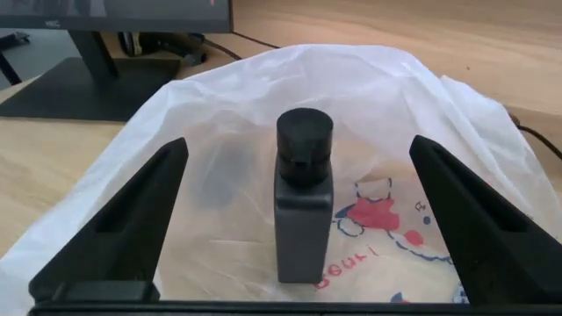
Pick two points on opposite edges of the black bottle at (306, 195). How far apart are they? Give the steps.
True size ≈ 3.3 cm
Endpoints: (274, 195), (333, 195)
Apparent size = 333 - 274 = 59 px
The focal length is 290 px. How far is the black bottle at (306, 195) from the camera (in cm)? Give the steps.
Depth = focal length · true size / apparent size = 290 · 3.3 / 59 = 16.2 cm
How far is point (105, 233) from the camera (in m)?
0.073
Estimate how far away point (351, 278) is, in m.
0.232
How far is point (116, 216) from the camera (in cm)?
8.0
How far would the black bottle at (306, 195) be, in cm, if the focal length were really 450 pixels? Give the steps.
Depth = focal length · true size / apparent size = 450 · 3.3 / 59 = 25.2 cm
